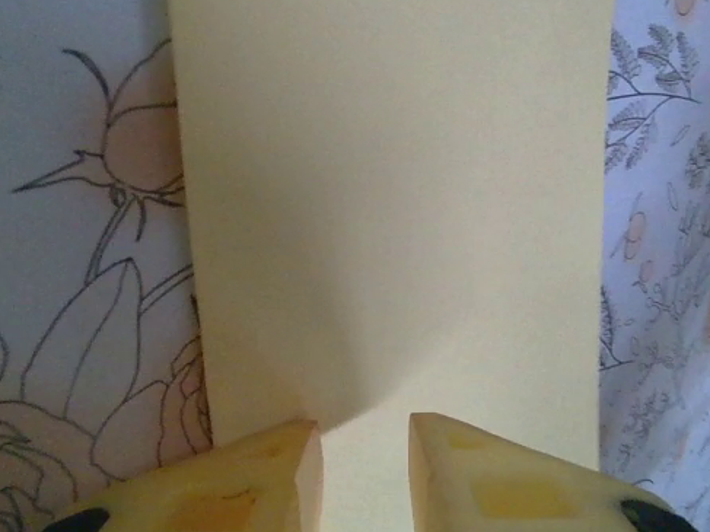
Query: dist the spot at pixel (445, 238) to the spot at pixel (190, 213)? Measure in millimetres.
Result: Somewhere around 47 mm.
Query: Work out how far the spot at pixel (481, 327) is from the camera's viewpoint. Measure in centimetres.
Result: I'd say 11.4 cm.
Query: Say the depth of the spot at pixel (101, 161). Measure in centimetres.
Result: Around 6.1 cm.
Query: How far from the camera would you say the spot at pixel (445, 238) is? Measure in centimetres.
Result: Around 9.9 cm.
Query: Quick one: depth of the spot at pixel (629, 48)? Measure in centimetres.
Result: Its depth is about 12.6 cm.
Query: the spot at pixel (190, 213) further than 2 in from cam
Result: yes
